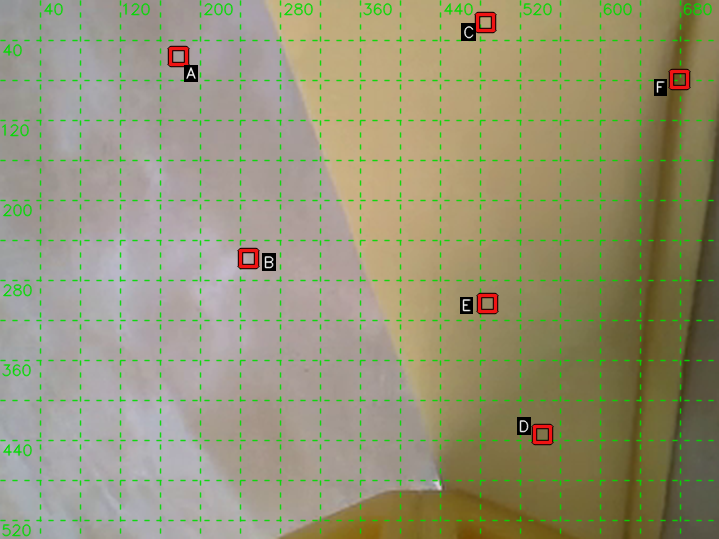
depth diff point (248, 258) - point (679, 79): 0.049 metres.
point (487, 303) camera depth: 0.082 metres.
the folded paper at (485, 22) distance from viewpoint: 0.075 metres.
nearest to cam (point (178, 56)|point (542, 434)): Point (542, 434).
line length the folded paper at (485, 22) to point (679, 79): 0.019 metres.
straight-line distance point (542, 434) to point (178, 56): 0.071 metres.
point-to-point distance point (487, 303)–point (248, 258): 0.041 metres.
